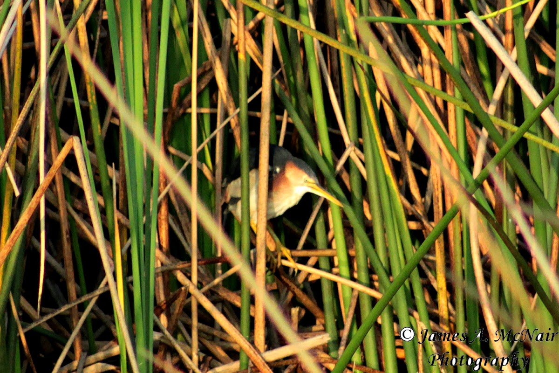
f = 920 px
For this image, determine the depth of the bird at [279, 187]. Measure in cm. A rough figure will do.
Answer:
about 99 centimetres
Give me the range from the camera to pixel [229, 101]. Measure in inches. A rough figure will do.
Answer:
about 37 inches
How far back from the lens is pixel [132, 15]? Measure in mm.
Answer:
about 723 millimetres
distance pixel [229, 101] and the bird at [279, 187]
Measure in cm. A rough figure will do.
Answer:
about 12 centimetres
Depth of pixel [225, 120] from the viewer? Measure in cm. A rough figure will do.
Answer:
about 92 centimetres
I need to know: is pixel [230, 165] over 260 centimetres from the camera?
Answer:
no
